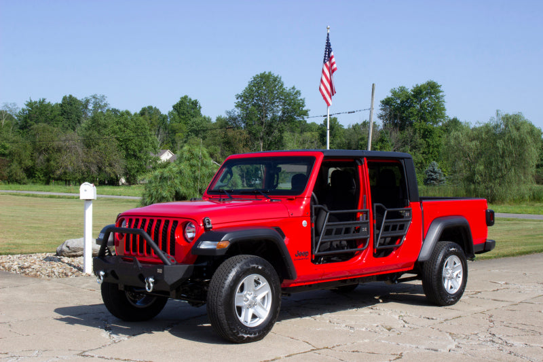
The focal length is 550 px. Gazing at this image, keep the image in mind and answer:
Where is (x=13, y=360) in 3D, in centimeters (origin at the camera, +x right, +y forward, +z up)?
(-220, 471, -153)

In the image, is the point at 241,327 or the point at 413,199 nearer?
the point at 241,327

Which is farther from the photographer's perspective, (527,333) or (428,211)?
(428,211)

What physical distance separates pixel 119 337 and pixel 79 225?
15313mm

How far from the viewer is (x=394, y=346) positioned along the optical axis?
17.1ft

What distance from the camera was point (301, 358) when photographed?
15.7 feet

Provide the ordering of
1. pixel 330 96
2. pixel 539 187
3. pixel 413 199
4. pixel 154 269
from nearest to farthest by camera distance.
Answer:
pixel 154 269 → pixel 413 199 → pixel 330 96 → pixel 539 187

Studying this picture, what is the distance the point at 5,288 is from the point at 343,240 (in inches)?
203

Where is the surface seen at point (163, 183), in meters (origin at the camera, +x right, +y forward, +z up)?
(-3.93, 20.19, -0.10)

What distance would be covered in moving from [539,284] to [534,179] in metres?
43.4

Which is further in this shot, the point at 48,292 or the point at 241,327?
the point at 48,292

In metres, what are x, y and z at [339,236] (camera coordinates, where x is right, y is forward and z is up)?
(0.76, 6.18, -0.62)

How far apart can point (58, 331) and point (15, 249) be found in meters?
7.73

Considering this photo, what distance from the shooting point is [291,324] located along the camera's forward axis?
20.2 feet

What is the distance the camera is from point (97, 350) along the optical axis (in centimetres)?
505

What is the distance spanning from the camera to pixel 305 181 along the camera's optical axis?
20.2 ft

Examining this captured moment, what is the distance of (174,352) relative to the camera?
195 inches

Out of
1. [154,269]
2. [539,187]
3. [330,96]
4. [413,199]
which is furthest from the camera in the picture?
[539,187]

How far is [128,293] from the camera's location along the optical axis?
20.2 feet

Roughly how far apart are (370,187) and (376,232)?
0.64 meters

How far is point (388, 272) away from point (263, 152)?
2.14m

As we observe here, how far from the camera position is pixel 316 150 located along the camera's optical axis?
6.39m

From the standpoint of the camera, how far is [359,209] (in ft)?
21.6
